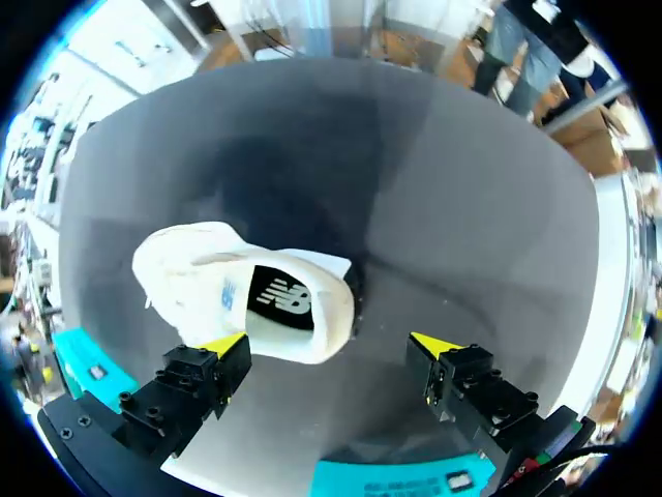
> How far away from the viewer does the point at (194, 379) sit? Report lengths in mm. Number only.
58
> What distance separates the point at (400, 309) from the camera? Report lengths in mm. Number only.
238
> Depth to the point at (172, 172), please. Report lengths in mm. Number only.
254
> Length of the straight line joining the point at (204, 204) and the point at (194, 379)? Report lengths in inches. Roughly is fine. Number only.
10
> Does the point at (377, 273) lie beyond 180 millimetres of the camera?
Yes
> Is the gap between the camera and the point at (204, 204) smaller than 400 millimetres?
Yes
